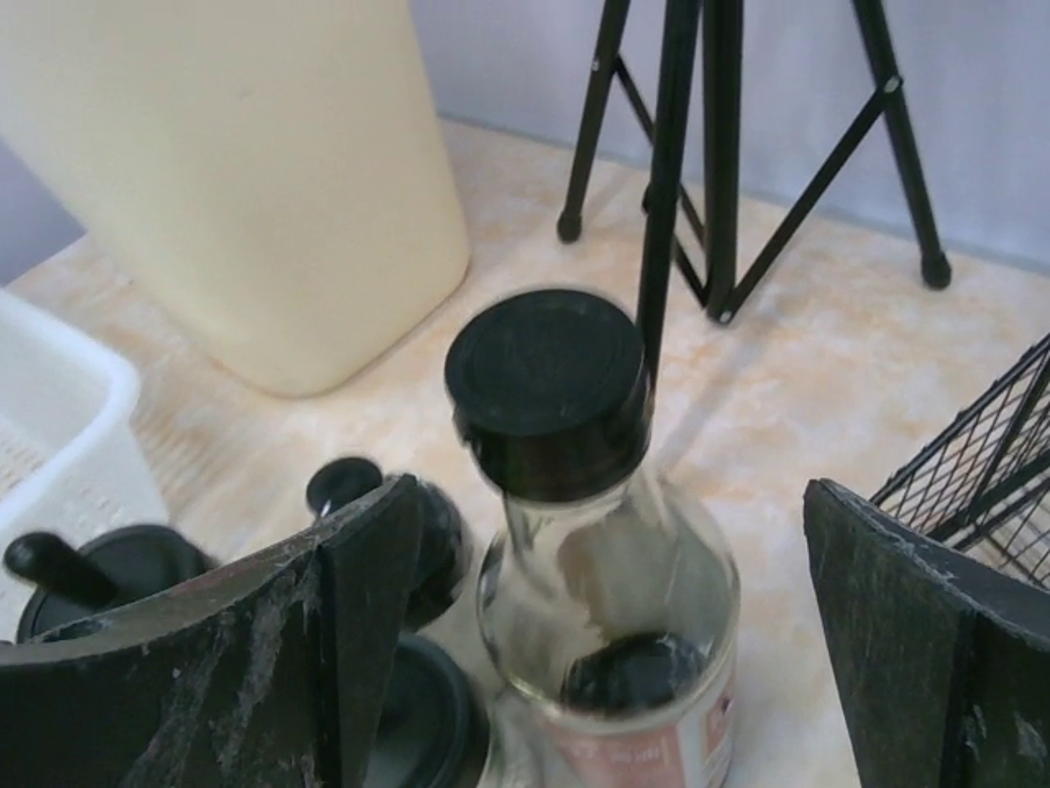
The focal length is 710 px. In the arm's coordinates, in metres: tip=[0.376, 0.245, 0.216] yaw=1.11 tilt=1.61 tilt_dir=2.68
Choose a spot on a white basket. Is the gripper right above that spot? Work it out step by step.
White basket: at (4, 340)
Going straight down, the gripper lands at: (611, 496)
Offset right in the picture ≈ -0.344 m
Offset up in the picture ≈ 0.194 m
Picture right, in the arm's axes = (cos(yaw), sin(yaw)) = (cos(1.11), sin(1.11)) = (0.445, 0.896)
Picture up, in the arm's axes = (-sin(yaw), cos(yaw)) = (-0.896, 0.445)
Move = offset right × picture right + offset up × picture up = -0.344 × (0.445, 0.896) + 0.194 × (-0.896, 0.445) = (-0.327, -0.222) m
New position = tip + move = (0.376, 0.245) + (-0.327, -0.222) = (0.049, 0.023) m
Length of the move = √((-0.327)² + (-0.222)²) = 0.395 m
Lined up (within 0.02 m)? 0.395 ≥ 0.02, so no
